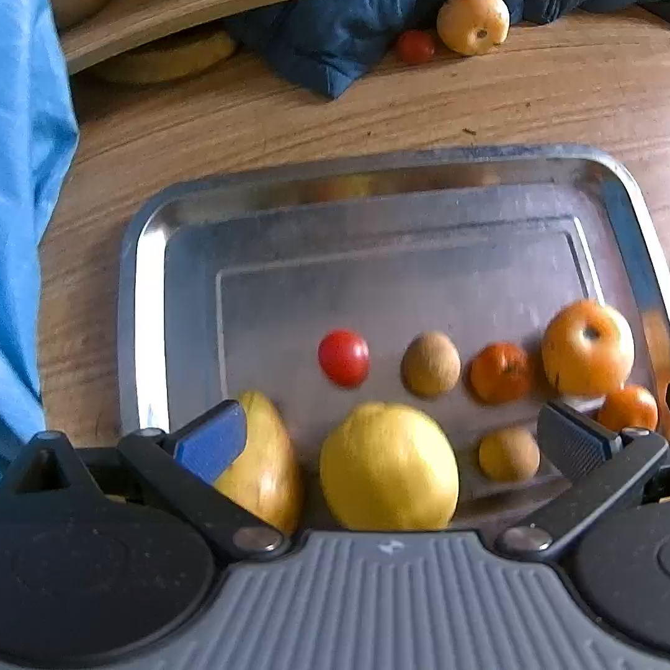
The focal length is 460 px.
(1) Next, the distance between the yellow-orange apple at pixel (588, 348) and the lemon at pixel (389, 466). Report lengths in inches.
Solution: about 4.1 inches
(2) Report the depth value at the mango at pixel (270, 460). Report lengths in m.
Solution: about 0.171 metres
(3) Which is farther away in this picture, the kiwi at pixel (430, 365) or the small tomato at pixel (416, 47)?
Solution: the small tomato
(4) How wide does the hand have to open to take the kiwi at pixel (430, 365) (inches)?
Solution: about 1.1 inches
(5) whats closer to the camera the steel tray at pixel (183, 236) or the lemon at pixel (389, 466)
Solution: the lemon
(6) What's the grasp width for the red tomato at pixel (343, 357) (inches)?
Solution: about 0.9 inches
